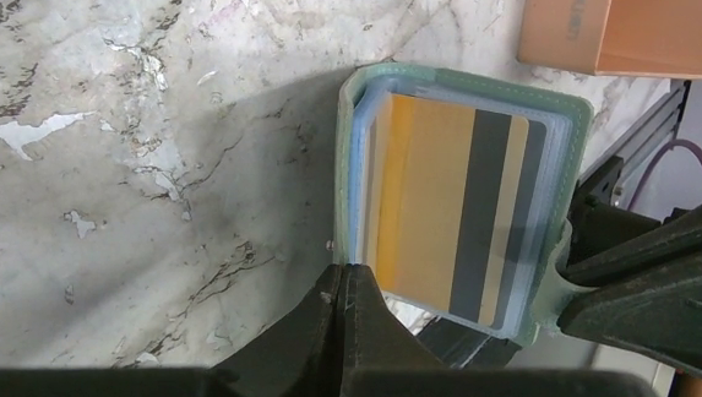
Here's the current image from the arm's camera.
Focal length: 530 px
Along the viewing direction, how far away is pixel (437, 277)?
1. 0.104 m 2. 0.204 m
2
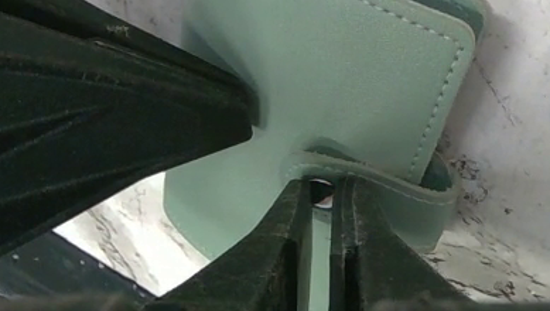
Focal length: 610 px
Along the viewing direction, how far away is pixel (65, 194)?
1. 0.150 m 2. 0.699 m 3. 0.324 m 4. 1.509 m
1
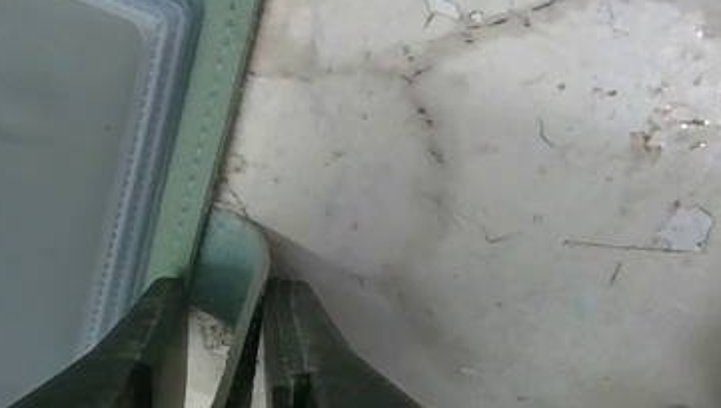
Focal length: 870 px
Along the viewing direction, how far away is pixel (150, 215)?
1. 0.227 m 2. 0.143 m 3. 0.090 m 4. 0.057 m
2
